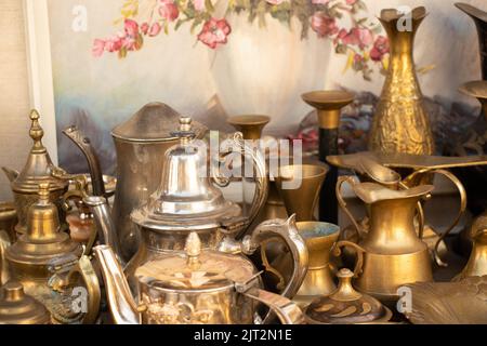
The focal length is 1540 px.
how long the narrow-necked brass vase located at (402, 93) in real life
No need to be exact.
Somewhere around 0.2 m.
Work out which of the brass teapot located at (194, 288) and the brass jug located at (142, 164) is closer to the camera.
The brass teapot is closer to the camera.
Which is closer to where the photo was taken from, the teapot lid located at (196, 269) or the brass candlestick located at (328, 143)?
It looks like the teapot lid is nearer.
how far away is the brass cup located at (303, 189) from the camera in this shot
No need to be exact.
It's 2.1 m away.
